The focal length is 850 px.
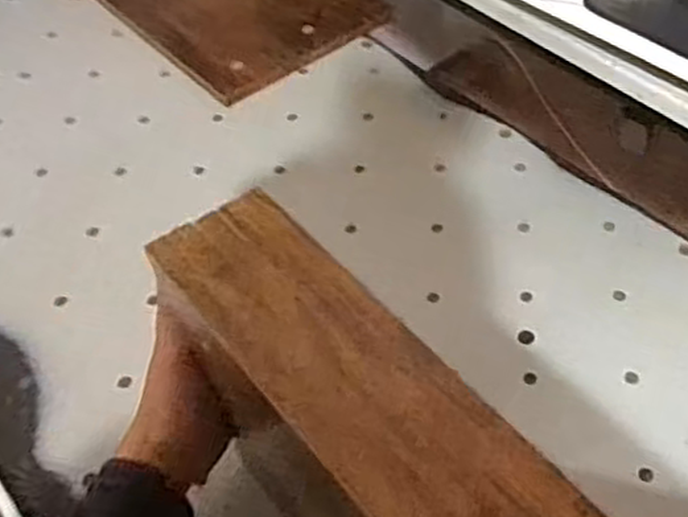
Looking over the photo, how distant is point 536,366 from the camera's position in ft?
1.943

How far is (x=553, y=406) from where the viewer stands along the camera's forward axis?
569 mm

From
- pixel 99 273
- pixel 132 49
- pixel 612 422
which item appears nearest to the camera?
pixel 612 422

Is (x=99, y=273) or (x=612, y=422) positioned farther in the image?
(x=99, y=273)

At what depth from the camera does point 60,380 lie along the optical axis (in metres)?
0.639

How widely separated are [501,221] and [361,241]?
11.5 cm

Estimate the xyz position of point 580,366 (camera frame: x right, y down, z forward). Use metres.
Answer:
(0.167, 0.076, 0.587)

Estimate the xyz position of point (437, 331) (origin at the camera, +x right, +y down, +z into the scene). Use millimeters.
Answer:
(70, 52, 621)

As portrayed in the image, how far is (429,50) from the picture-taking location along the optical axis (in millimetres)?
2102

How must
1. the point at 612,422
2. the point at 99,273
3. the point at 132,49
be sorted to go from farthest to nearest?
1. the point at 132,49
2. the point at 99,273
3. the point at 612,422

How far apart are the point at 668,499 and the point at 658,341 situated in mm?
115

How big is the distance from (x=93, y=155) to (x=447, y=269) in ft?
1.133

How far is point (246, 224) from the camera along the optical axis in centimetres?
41.7

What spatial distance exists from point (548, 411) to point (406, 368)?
9.75 inches

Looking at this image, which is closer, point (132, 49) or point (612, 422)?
point (612, 422)

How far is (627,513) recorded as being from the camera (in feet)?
1.696

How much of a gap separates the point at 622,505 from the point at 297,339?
26.8 cm

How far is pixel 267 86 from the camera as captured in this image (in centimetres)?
83.4

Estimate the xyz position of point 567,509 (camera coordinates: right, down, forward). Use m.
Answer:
(0.081, 0.089, 0.306)

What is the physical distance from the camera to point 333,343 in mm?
367

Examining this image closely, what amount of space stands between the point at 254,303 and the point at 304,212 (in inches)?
13.30

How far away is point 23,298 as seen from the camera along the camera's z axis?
693 mm
